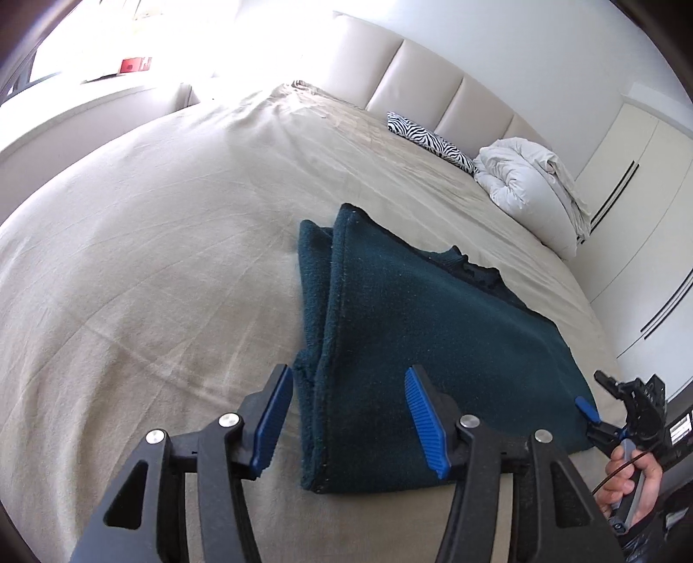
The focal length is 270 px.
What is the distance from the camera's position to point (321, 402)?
13.7 cm

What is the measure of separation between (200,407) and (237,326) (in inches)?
2.31

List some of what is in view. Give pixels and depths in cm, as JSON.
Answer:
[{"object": "beige bed", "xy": [152, 269], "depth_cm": 15.0}, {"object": "zebra-print pillow", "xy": [427, 141], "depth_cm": 120.1}, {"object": "dark teal fleece garment", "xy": [416, 329], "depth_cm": 21.3}, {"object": "padded headboard", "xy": [433, 82], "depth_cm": 115.1}, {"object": "white bundled duvet", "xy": [533, 186], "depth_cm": 87.6}]

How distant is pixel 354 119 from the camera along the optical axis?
3.258 feet

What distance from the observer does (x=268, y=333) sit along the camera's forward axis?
0.167 meters

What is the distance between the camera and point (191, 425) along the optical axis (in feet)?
0.352

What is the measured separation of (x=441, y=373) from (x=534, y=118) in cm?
218.3

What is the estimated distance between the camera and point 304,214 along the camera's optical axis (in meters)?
0.275

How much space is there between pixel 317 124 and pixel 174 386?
69.6 cm

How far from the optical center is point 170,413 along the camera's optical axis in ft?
0.345

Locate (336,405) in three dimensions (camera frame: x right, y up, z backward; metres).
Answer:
(-0.006, -0.061, -0.142)

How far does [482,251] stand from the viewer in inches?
18.31

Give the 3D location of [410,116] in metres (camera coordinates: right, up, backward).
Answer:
(0.392, 1.116, -1.314)

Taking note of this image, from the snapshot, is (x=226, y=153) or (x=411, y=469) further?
(x=226, y=153)

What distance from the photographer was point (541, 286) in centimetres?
54.6

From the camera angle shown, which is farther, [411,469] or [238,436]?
[411,469]

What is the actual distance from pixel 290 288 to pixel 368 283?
63 millimetres
